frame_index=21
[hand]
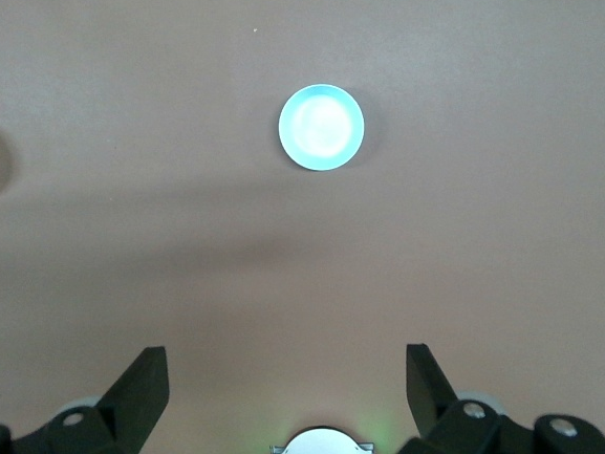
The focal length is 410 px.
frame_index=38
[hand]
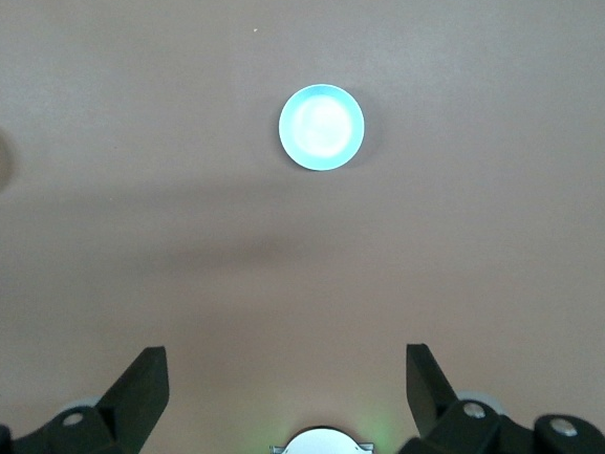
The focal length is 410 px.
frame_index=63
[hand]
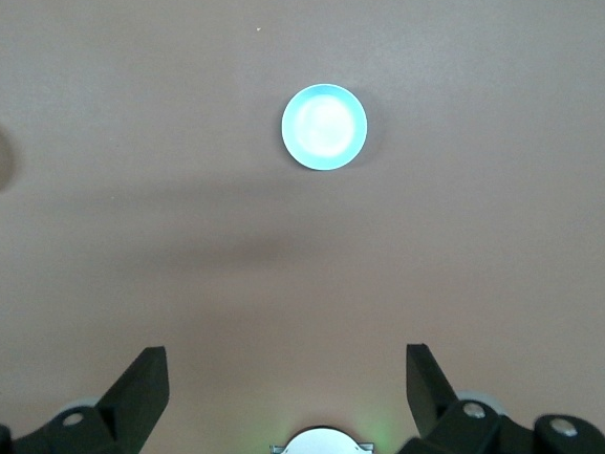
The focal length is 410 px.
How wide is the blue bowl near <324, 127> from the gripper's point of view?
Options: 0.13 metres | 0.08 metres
0.13 metres
